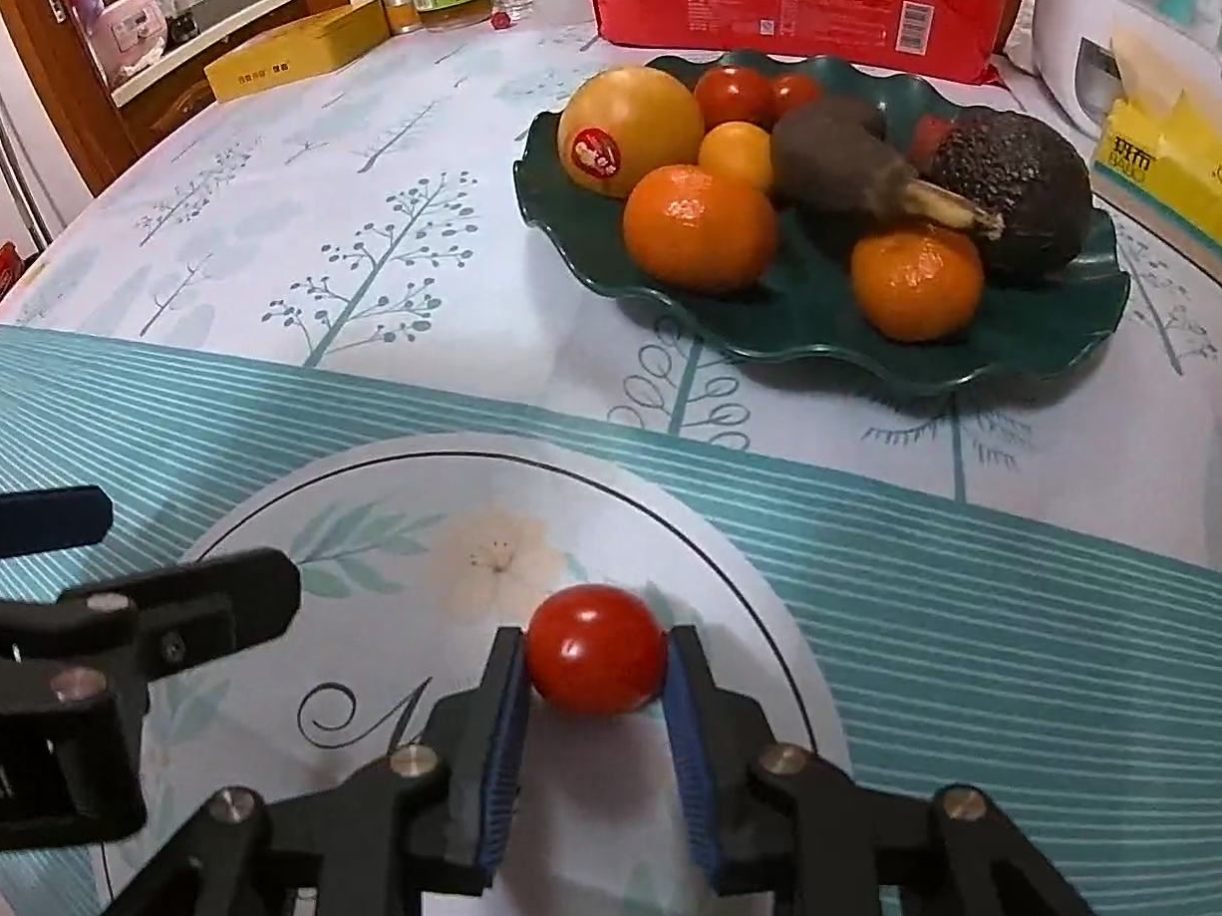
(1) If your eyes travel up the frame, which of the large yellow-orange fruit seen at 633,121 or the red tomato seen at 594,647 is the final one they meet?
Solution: the large yellow-orange fruit
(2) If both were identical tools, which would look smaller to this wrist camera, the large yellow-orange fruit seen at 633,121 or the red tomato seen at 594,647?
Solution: the large yellow-orange fruit
